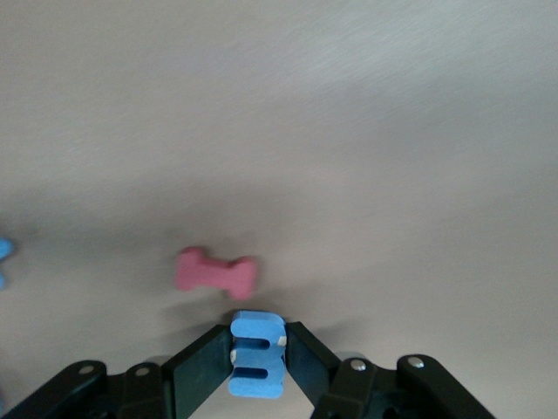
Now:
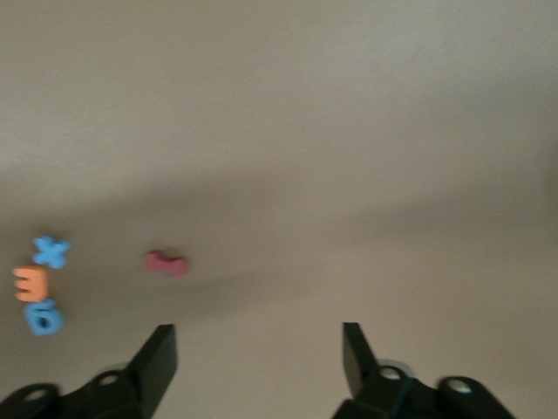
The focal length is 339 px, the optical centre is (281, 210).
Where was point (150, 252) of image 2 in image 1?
[185, 251]
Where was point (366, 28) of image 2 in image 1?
out of view
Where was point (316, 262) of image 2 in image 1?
[499, 251]
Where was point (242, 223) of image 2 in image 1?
[369, 181]
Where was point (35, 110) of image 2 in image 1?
out of view
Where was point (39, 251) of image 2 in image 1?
out of view
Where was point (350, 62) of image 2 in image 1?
out of view
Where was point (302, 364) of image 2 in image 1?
out of view
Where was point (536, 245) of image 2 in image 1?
out of view
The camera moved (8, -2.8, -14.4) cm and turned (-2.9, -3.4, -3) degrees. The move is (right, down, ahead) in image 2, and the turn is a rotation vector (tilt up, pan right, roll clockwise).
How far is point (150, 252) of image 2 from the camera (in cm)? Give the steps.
Same point in image 1: (185, 251)
Lens distortion: small
Without the rotation = (185, 251) rotated by (2.9, 3.4, 3) degrees = (205, 229)
Shift in x = 205 - 150 = 55 px
Pixels from centre = 205 - 281 = -76 px
Depth = (focal length * move right - pixels from centre * move ahead) / shift = (339 * 8 - (-76) * (-14.4)) / 55 = (2712 - 1094.4) / 55 = 1617.6 / 55 = 29.4 cm
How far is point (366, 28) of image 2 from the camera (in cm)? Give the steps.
Same point in image 1: out of view, so can't triangulate
Depth ≈ 24.9 cm
